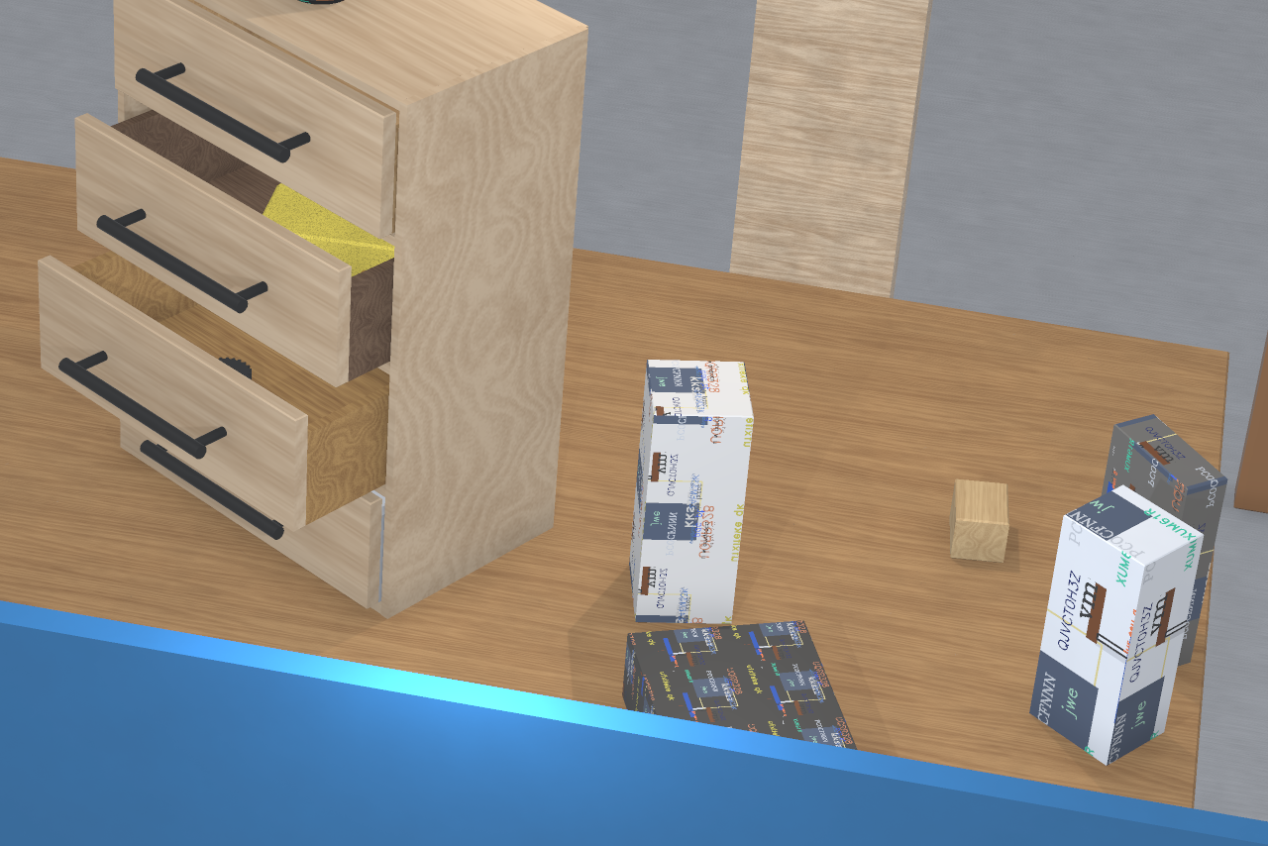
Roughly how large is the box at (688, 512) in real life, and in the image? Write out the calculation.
Actual size ~ 20.5 cm
Edges: (679, 622), (702, 360)
Size in pixels = sqrt((702 - 679)**2 + (622 - 360)**2) = 263 px
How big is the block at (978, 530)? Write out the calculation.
Actual size ~ 6.5 cm
Edges: (975, 560), (983, 482)
Size in pixels = sqrt((983 - 975)**2 + (560 - 482)**2) = 78 px
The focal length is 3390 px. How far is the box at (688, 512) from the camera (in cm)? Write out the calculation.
Depth = focal length * actual size / size in pixels = 3390 * 20.5 / 263 = 264.2 cm
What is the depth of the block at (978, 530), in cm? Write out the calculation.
Depth = focal length * actual size / size in pixels = 3390 * 6.5 / 78 = 282.5 cm
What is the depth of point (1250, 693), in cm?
409.7
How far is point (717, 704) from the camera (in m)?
2.415
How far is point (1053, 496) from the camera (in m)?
2.767
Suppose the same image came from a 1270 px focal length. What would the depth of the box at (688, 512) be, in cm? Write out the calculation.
Depth = focal length * actual size / size in pixels = 1270 * 20.5 / 263 = 99.0 cm
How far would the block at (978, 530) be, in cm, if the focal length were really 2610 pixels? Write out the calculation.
Depth = focal length * actual size / size in pixels = 2610 * 6.5 / 78 = 217.5 cm
